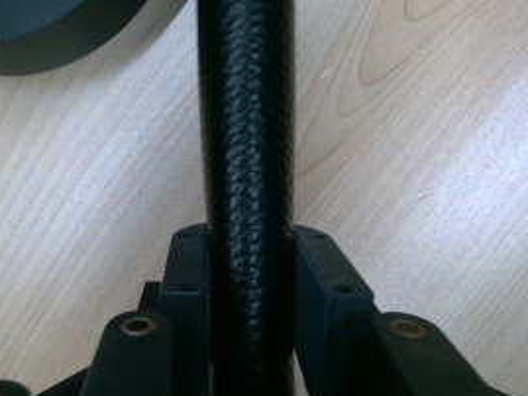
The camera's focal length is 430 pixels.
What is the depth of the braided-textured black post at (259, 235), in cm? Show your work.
Actual size ≈ 1.8 cm
Edges: (211, 235), (291, 235)
Apparent size = 291 − 211 = 80 px
Distance = focal length × actual size / apparent size = 430 × 1.8 / 80 = 9.7 cm
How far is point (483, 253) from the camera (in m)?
0.164
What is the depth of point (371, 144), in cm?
16.8
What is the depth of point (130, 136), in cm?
18.2
